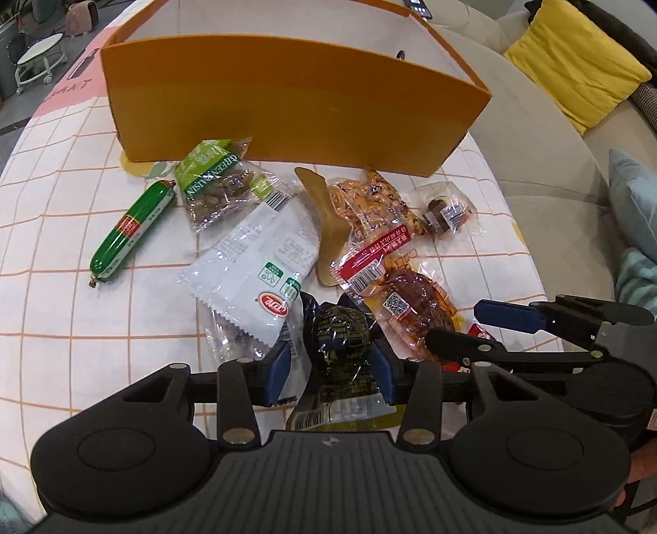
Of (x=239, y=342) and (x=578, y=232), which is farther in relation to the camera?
(x=578, y=232)

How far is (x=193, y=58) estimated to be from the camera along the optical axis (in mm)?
144

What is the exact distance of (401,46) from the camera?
0.315 m

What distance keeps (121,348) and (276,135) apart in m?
0.192

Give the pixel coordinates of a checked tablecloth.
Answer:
(62,214)

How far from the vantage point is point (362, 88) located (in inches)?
7.41

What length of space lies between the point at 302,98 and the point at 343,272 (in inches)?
5.02

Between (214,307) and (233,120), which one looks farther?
(233,120)

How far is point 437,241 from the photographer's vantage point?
26.1 cm

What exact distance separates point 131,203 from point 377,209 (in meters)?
0.193

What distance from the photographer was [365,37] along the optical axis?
0.314 m

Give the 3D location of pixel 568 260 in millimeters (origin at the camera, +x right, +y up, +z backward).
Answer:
(335, 20, -336)

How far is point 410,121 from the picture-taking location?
221 mm

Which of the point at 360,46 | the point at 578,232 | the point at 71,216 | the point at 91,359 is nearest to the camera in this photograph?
the point at 91,359

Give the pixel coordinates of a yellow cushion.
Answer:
(575, 62)

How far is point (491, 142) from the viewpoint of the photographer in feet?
1.300

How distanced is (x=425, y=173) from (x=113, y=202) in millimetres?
287

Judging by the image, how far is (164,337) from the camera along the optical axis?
171mm

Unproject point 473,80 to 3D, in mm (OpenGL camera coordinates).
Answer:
(127, 172, -210)
